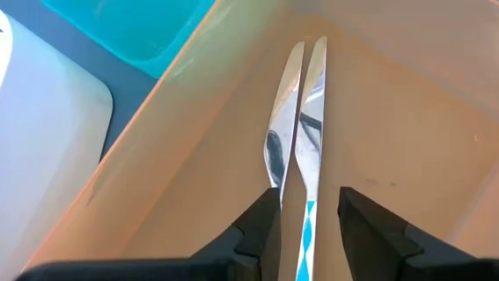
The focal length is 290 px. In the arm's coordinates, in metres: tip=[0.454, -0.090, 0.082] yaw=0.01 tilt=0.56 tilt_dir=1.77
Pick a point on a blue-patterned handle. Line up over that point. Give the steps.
Blue-patterned handle: at (305, 251)
Spot straight below the gripper: (309, 207)
Gap right in the image ~ -0.002 m
Gap up in the image ~ -0.027 m
Image right, in the arm's axes = (cos(yaw), sin(yaw)) = (cos(0.01), sin(0.01)) = (1.000, 0.010)
Image up, in the arm's axes = (-sin(yaw), cos(yaw)) = (-0.010, 1.000)
Move = gap right * image right + gap up * image up = -0.002 * (1.000, 0.010) + (-0.027) * (-0.010, 1.000) = (-0.002, -0.027) m
New position = tip + move = (0.454, -0.090) + (-0.002, -0.027) = (0.452, -0.117) m
Distance to move = sqrt((-0.002)**2 + (-0.027)**2) = 0.027 m
Lined up already (within 0.02 m)? 0.027 >= 0.02, so no
